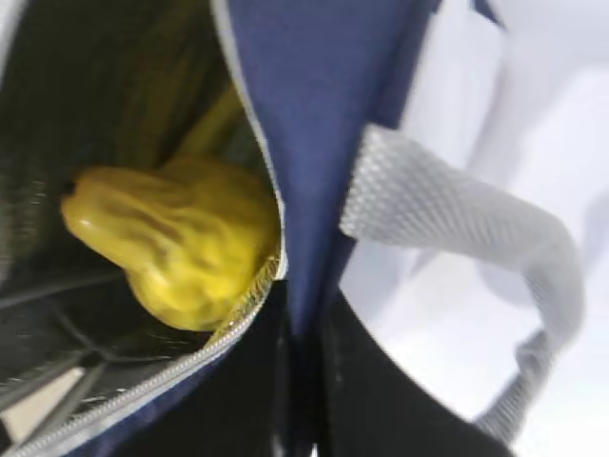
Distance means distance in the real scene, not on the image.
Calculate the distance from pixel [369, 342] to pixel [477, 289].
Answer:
around 7.0 in
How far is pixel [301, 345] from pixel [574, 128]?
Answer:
around 7.8 in
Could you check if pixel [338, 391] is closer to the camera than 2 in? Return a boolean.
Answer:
false
